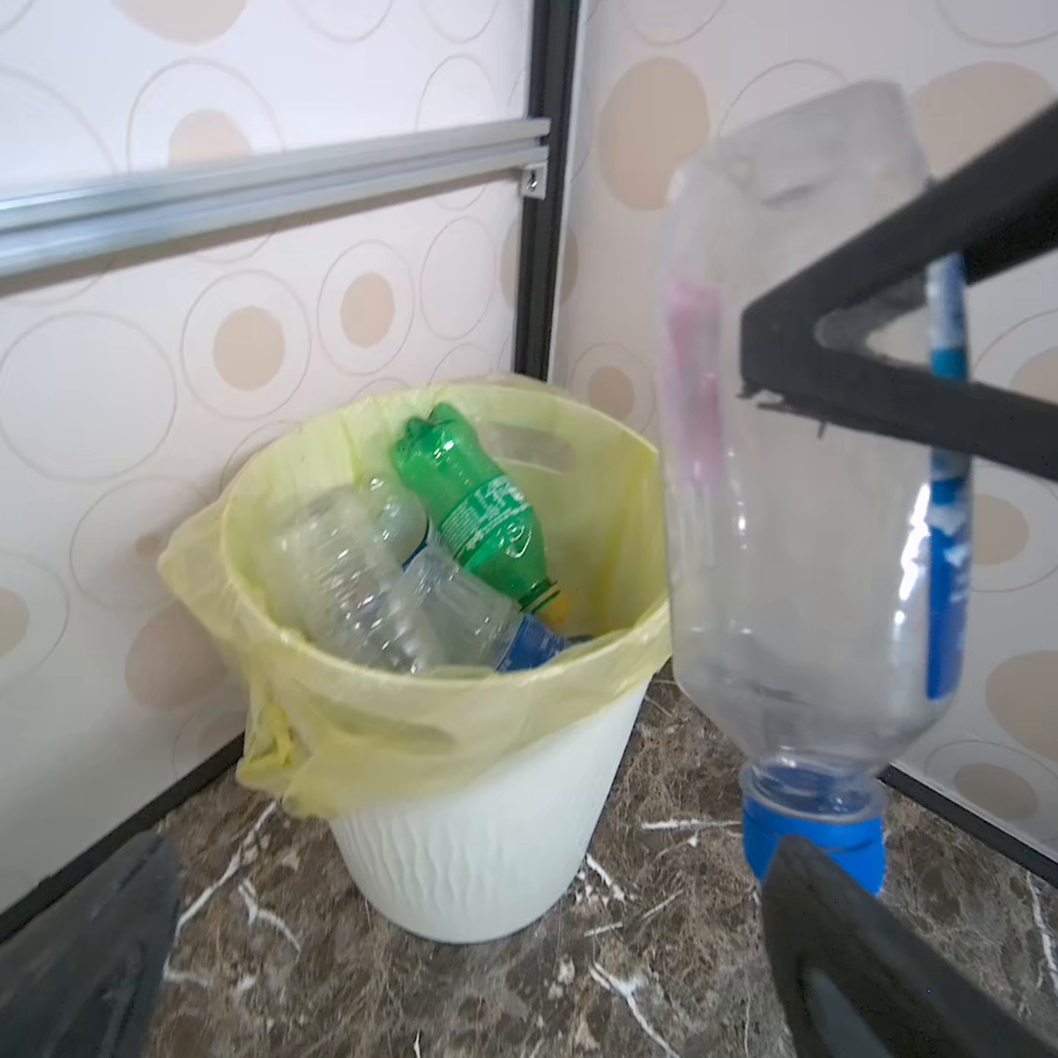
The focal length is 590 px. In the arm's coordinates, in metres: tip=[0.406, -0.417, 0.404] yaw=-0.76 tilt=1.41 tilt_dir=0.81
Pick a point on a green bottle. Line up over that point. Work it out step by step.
Green bottle: pixel (479, 508)
Where the gripper would land: below the image
Error right in the image: about 0.010 m
Error up in the image: about 0.274 m
Image right, in the arm's axes = (cos(yaw), sin(yaw)) = (cos(-0.76), sin(-0.76)) = (0.725, -0.689)
Image up, in the arm's axes = (-sin(yaw), cos(yaw)) = (0.689, 0.725)
Move = error right * image right + error up * image up = 0.010 * (0.725, -0.689) + 0.274 * (0.689, 0.725) = (0.196, 0.192) m
Goal = tip + move = (0.406, -0.417) + (0.196, 0.192) = (0.602, -0.225) m
Distance to move = sqrt(0.196^2 + 0.192^2) = 0.274 m
Lined up already (within 0.02 m)? 0.274 >= 0.02, so no
